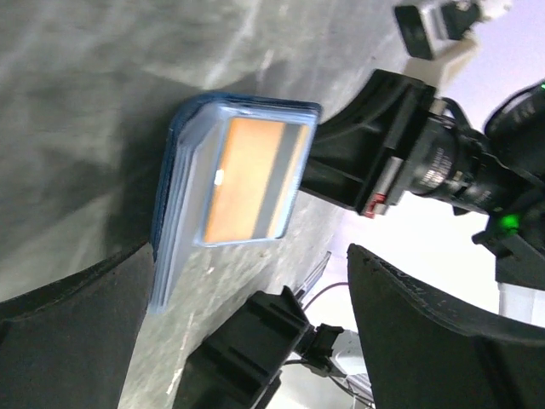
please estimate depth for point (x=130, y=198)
About 0.175 m
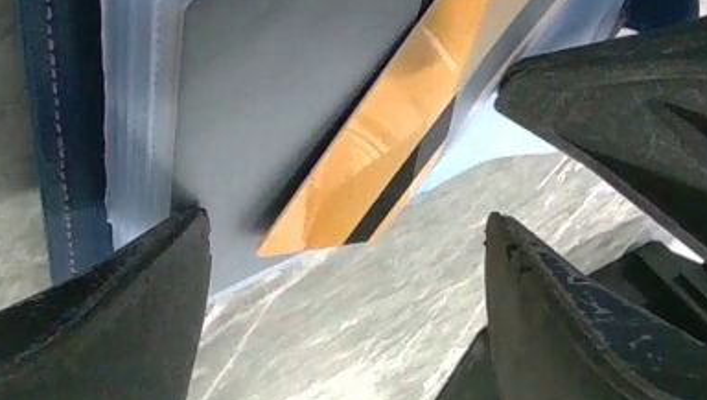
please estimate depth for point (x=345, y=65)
About 0.145 m
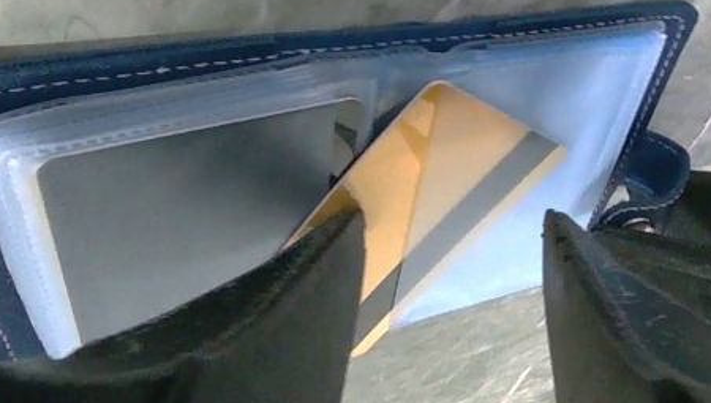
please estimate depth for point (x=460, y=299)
About 0.209 m
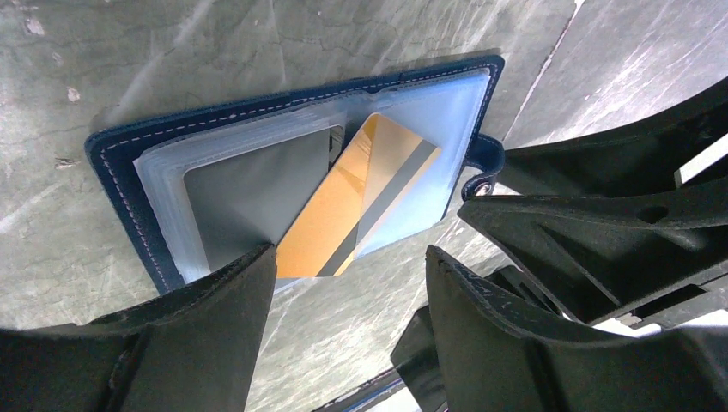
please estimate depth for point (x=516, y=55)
About 0.172 m
